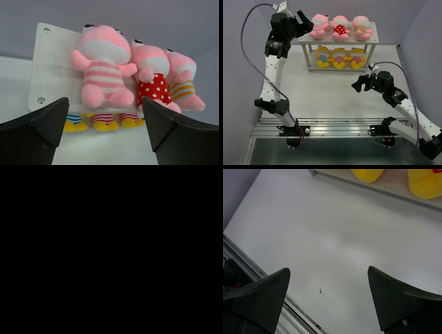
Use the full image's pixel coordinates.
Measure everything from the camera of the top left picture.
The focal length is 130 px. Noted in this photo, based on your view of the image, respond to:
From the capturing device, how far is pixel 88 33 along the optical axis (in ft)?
0.80

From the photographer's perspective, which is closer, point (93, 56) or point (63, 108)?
point (63, 108)

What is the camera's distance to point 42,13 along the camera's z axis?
40.2 centimetres

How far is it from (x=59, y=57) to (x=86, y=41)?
0.07 m

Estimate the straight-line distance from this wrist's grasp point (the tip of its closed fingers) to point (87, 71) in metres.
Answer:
0.11

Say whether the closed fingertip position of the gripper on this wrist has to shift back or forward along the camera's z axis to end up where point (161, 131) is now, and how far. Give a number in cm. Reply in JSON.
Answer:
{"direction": "back", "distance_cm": 5.6}

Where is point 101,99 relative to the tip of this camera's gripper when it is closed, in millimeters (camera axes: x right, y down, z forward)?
(-10, 9, 75)

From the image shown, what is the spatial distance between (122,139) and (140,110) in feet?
1.36

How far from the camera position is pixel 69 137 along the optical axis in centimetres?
54.3

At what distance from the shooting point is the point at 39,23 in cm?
27.7

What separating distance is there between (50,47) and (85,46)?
0.264ft

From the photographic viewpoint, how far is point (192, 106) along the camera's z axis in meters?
0.34

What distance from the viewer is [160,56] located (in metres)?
0.30

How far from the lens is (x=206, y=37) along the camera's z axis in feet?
2.09

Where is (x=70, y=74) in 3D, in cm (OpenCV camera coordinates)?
(-8.0, -2.0, 26.6)

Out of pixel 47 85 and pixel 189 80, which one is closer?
pixel 47 85

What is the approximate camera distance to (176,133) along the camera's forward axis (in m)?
0.07

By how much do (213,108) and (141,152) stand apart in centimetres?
45.5

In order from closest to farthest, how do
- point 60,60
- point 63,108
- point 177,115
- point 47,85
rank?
point 177,115 → point 63,108 → point 47,85 → point 60,60

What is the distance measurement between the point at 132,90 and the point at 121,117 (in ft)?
0.92

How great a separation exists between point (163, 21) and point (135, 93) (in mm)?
339

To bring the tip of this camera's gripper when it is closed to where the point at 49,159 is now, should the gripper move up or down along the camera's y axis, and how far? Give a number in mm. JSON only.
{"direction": "down", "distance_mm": 42}

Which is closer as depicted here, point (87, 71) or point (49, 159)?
point (49, 159)

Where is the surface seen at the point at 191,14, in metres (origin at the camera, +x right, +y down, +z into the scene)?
(0.303, -0.261, 0.493)

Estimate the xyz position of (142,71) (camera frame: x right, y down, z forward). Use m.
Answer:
(0.067, -0.026, 0.283)

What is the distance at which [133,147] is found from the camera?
67.4cm

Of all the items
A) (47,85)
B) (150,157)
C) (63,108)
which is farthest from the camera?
(150,157)
